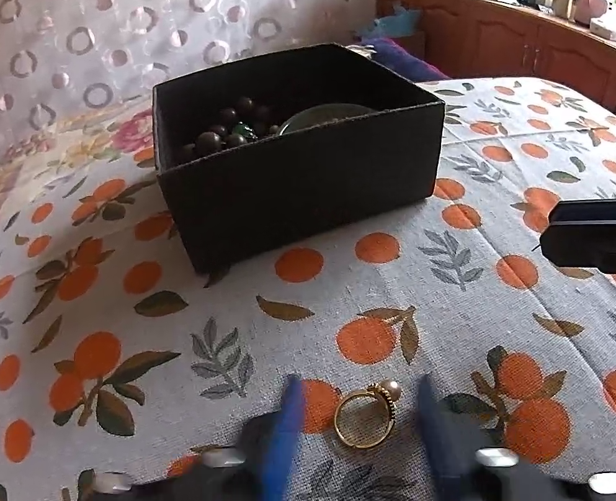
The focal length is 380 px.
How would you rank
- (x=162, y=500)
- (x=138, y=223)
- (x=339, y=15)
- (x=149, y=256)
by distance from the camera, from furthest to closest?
(x=339, y=15) → (x=138, y=223) → (x=149, y=256) → (x=162, y=500)

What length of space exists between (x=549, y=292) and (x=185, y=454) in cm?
16.4

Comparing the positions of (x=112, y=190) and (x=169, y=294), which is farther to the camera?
(x=112, y=190)

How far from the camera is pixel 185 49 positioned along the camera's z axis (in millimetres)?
1730

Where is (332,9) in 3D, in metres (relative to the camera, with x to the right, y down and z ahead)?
(0.089, -1.357, 1.829)

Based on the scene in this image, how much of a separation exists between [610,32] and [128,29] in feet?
6.760

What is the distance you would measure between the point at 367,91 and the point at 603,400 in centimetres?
20.5

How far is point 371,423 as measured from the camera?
0.116m

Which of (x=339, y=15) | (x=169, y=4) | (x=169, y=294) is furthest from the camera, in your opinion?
(x=339, y=15)

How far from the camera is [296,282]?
16.5 centimetres

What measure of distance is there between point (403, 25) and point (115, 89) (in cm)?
147.9

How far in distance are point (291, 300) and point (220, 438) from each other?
6.4 cm

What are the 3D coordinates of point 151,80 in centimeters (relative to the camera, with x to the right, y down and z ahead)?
(-84.3, -90.3, 175.7)

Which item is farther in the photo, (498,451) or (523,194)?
(523,194)

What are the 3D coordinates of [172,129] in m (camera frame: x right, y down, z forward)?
(-0.089, -0.079, 0.229)

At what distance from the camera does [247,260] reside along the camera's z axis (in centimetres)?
17.7

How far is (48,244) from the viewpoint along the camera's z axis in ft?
0.692

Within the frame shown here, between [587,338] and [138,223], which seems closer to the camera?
[587,338]

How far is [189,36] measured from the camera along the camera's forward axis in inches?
66.65

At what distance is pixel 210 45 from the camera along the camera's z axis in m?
1.774

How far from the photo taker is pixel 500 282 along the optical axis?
0.501 feet

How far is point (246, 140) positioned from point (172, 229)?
0.063m

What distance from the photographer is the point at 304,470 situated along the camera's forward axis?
0.353 feet
